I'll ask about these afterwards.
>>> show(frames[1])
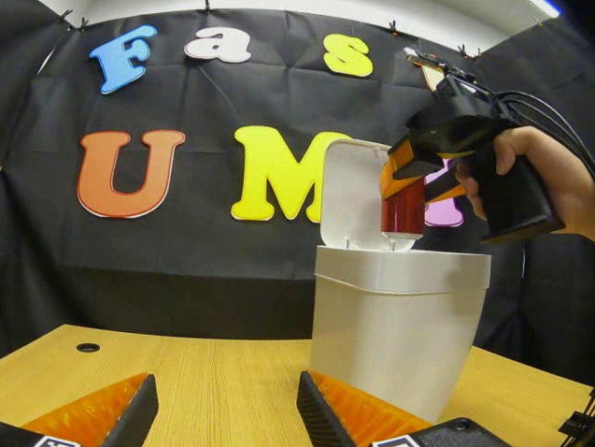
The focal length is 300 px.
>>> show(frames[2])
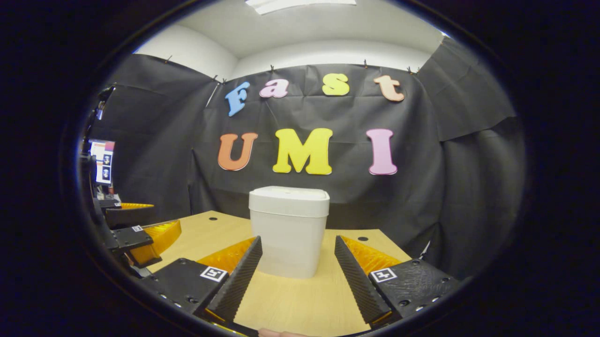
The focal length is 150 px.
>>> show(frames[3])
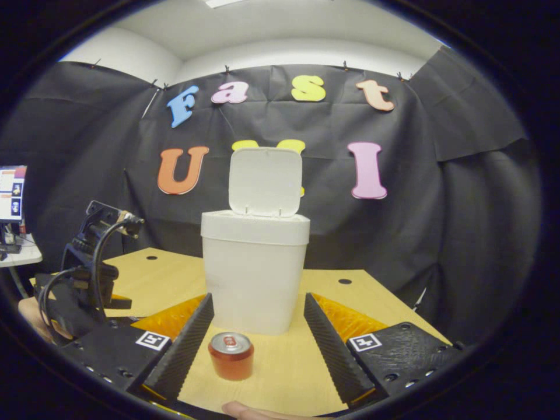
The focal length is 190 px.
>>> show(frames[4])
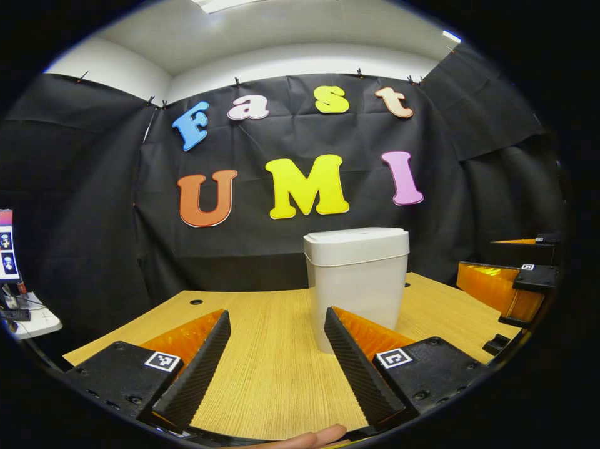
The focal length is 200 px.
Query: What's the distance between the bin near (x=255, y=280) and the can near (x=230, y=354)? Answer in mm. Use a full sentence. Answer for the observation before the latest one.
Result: Measured point to point, the bin near (x=255, y=280) and the can near (x=230, y=354) are 164mm apart.
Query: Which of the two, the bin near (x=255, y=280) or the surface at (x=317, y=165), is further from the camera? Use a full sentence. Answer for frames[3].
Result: Ranking the bin near (x=255, y=280) and the surface at (x=317, y=165) by depth, the farther comes out as the surface at (x=317, y=165).
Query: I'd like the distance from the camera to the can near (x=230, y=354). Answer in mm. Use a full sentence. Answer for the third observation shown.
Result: The estimated depth of the can near (x=230, y=354) from the camera is 163mm.
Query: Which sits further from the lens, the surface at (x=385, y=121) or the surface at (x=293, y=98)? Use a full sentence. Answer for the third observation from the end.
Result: Between the surface at (x=293, y=98) and the surface at (x=385, y=121), the greater distance from the camera belongs to the surface at (x=293, y=98).
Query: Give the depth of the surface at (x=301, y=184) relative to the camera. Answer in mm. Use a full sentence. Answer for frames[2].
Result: The surface at (x=301, y=184) is at a depth of 866mm.
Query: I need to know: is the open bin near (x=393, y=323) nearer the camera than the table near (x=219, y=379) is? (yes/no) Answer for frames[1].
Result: yes
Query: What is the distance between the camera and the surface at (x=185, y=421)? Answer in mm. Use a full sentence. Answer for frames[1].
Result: The picture puts the surface at (x=185, y=421) at a depth of 280mm.
